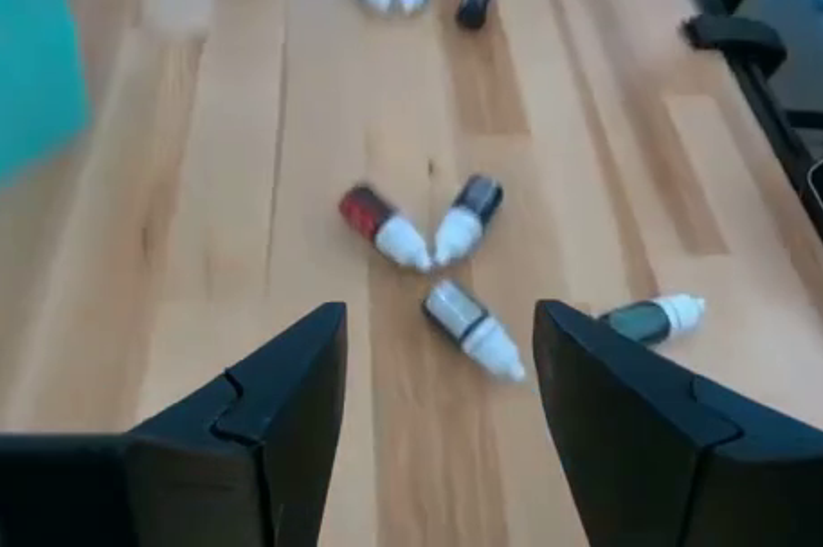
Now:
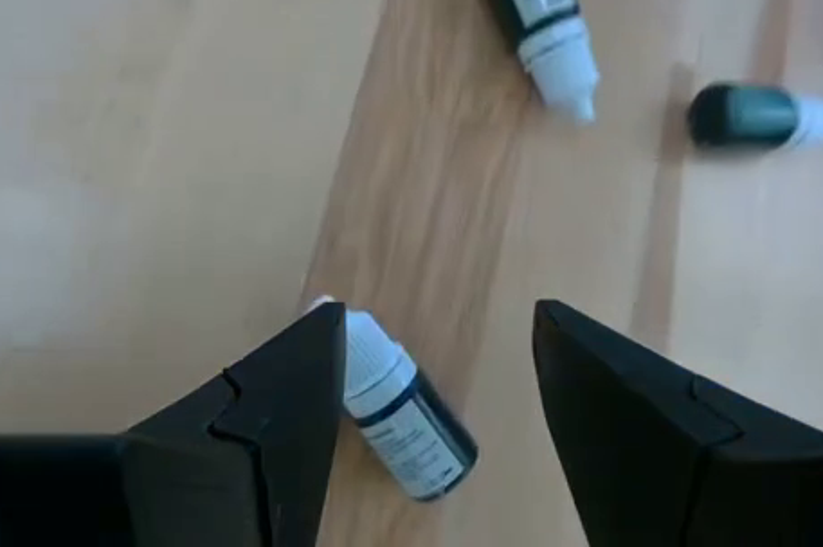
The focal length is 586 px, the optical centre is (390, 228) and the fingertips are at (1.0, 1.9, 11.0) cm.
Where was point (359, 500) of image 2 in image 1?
out of view
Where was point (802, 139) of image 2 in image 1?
[679, 329]
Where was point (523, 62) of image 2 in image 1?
[467, 354]
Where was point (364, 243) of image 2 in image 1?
[409, 518]
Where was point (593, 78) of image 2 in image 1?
[515, 349]
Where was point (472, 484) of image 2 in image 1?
out of view
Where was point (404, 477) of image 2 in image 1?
out of view
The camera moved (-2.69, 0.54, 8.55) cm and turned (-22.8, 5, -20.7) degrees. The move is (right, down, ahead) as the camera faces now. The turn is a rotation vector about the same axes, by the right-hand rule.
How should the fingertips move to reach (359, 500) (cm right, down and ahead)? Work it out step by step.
Same point in image 1: out of view, so can't triangulate
Depth by eye ≈ 13.3 cm
Right of the camera = (x − centre x) × depth / focal length = (359 − 390) × 13.3 / 586 = -0.7 cm
Down from the camera = (y − centre y) × depth / focal length = (500 − 228) × 13.3 / 586 = 6.2 cm
Offset = (right, down, depth) − fingertips = (-0.7, 6.2, 13.3) − (1.0, 1.9, 11.0) = (-1.7, 4.3, 2.3) cm
Between the fingers? no
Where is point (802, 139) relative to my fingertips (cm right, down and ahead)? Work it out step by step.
Same point in image 1: (679, 329)
Lens distortion: small
Without the rotation = (679, 329) rotated by (22.8, -5, 20.7) degrees = (603, 181)
Parallax in x = 603 − 802 = -199 px
Pixels from centre = 603 − 390 = 213 px
Depth = (focal length × move right − pixels from centre × move ahead) / parallax = (586 × (-2.69) − 213 × 8.55) / (-199) = (-1576.34 − 1821.15) / (-199) = -3397.49 / (-199) = 17.1 cm
Right of the camera ≈ 12.2 cm
Down from the camera ≈ -2.6 cm
Offset = (right, down, depth) − fingertips = (12.2, -2.6, 17.1) − (1.0, 1.9, 11.0) = (11.2, -4.5, 6.1) cm
Between the fingers? no
